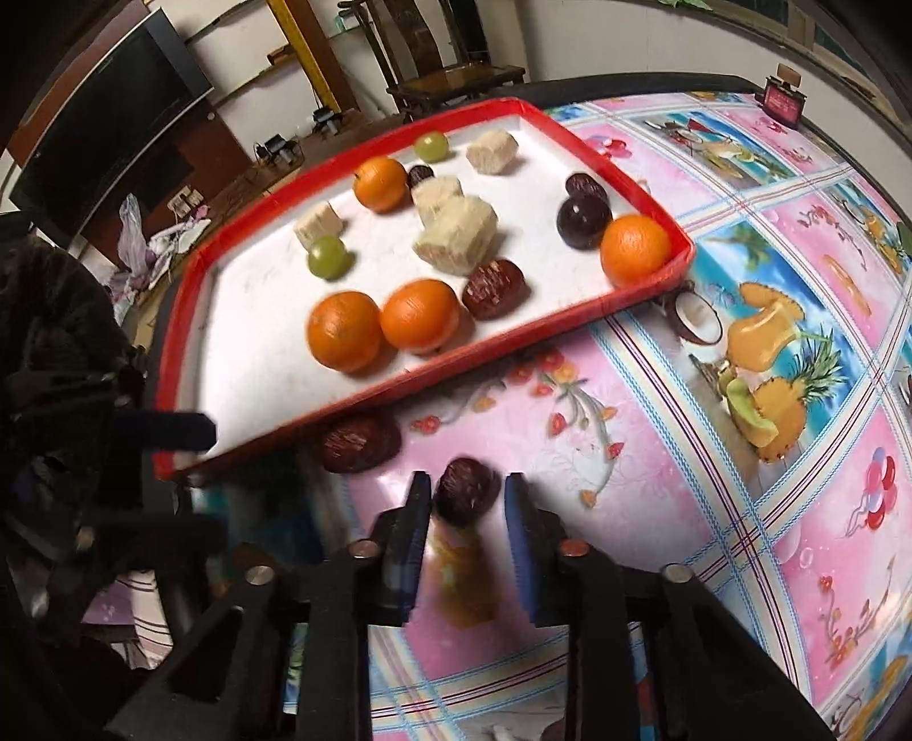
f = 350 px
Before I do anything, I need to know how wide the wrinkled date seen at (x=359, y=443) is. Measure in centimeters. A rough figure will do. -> ~2 centimeters.
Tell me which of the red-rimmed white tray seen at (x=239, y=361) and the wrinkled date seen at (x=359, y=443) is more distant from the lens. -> The red-rimmed white tray.
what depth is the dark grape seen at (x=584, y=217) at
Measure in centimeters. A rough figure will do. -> ~15 centimeters.
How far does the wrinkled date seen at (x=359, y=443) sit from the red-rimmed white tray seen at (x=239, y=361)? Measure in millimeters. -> ~120 millimeters.
